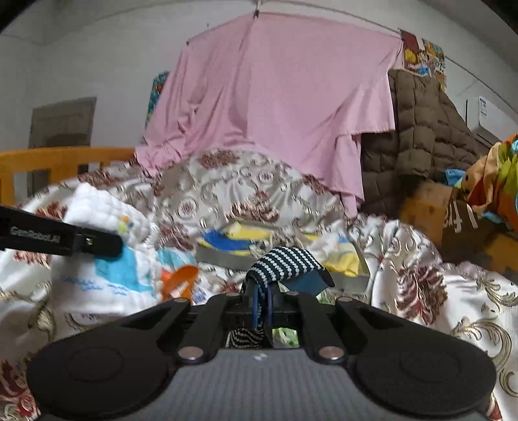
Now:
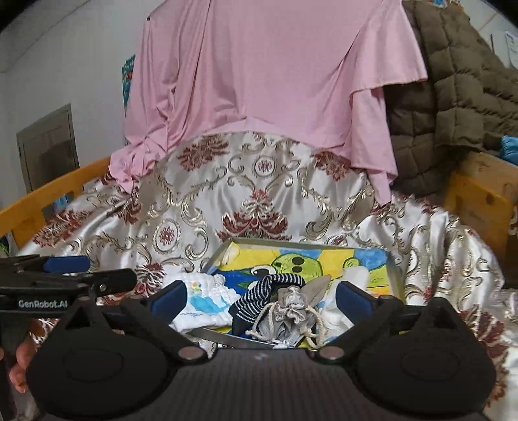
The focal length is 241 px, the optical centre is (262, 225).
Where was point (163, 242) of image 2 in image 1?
[184, 211]
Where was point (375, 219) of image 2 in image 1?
[343, 223]
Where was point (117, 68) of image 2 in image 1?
[148, 78]
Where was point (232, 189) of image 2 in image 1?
[241, 187]
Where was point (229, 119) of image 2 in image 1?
[239, 142]
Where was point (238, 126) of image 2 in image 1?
[247, 148]
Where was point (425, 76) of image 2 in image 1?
[393, 128]
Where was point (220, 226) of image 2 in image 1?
[228, 210]
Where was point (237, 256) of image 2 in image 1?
[240, 231]
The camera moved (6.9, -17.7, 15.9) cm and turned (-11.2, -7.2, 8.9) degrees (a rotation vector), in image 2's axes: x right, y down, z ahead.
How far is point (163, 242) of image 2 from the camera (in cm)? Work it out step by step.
Same point in image 1: (184, 211)
Lens distortion: too large to triangulate
Depth ≈ 50.4 cm
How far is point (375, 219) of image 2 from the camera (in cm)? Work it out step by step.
Same point in image 1: (343, 223)
Lens distortion: too large to triangulate
Depth ≈ 50.9 cm
